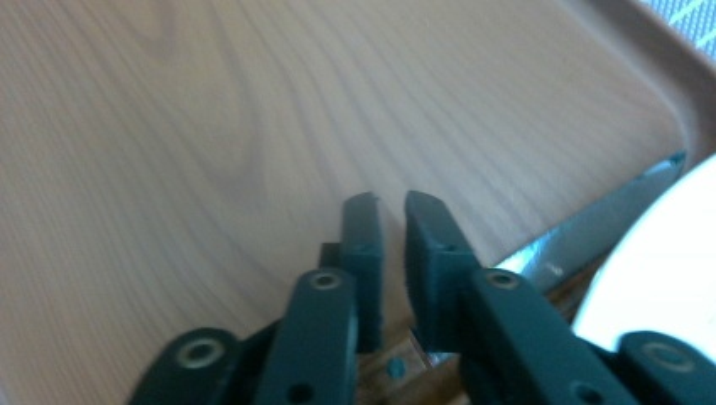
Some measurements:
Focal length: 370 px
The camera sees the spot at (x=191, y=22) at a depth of 0.15 m.
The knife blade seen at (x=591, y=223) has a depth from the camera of 0.12 m.
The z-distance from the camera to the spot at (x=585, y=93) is 0.13 m.
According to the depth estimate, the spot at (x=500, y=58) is 0.14 m from the camera.
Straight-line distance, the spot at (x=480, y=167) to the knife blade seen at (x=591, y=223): 0.04 m.
